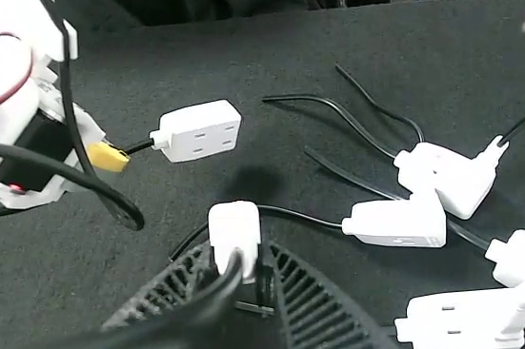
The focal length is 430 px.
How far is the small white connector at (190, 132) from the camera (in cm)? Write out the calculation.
Actual size ≈ 5.8 cm
Opposite edges: (153, 142), (240, 121)
Size in the image = sqrt((240 - 153)^2 + (142 - 121)^2) = 89 px
Distance from the camera = focal length * actual size / size in the image = 430 * 5.8 / 89 = 28.0 cm
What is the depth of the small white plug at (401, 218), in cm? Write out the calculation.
Actual size ≈ 5.6 cm
Opposite edges: (346, 218), (445, 218)
Size in the image = 445 - 346 = 99 px
Distance from the camera = focal length * actual size / size in the image = 430 * 5.6 / 99 = 24.3 cm
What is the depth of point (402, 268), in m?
0.25
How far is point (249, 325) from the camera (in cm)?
25.5
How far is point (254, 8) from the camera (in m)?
0.41
